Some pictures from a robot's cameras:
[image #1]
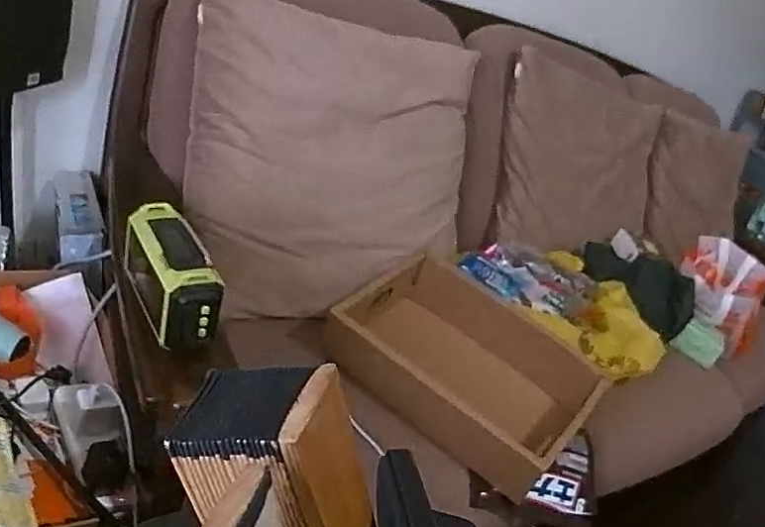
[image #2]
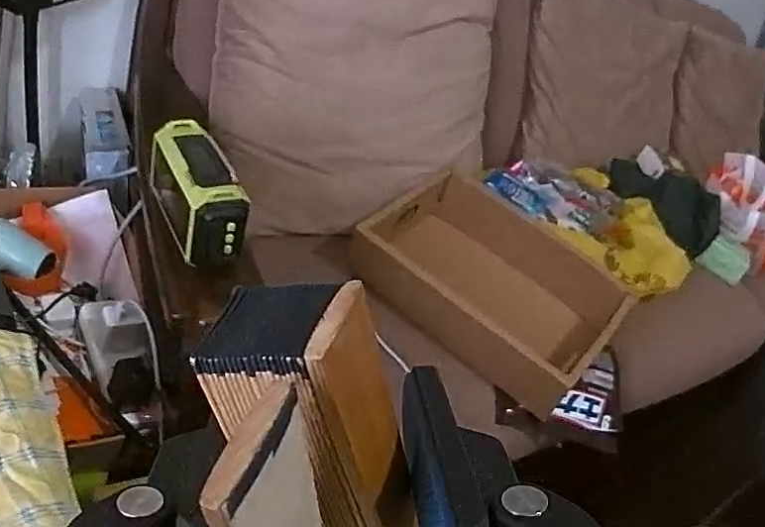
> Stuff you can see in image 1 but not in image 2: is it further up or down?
up
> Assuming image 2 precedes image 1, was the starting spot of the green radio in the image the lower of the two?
no
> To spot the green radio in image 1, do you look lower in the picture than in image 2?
yes
